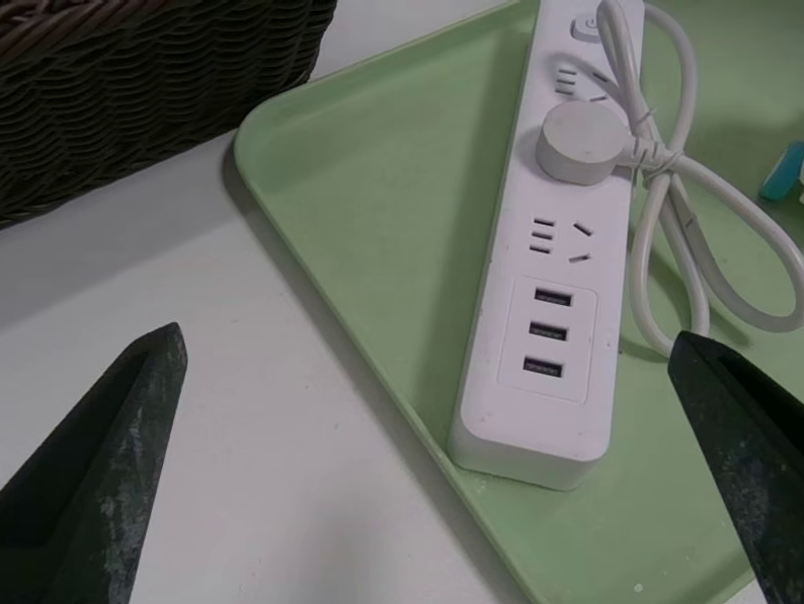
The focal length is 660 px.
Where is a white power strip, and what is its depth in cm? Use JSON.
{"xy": [535, 406], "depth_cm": 20.6}
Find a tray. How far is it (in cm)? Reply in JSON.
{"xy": [373, 148], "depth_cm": 29.7}
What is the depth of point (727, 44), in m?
0.332
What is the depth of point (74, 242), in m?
0.277
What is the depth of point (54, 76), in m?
0.214
